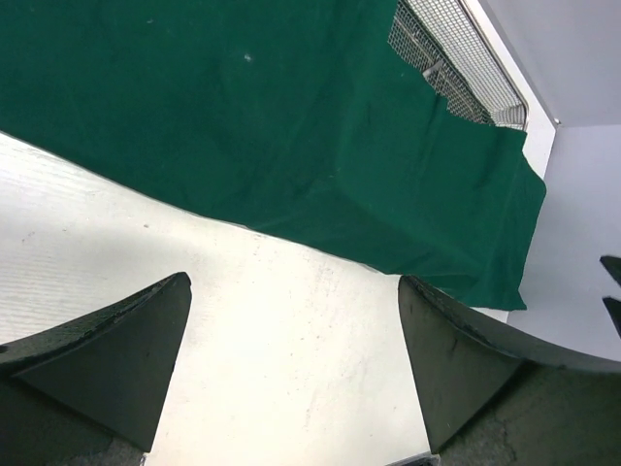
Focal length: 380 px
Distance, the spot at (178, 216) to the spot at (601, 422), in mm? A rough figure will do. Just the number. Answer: 287
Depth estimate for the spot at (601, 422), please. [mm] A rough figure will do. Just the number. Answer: 51
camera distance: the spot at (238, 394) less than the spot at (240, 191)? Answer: No
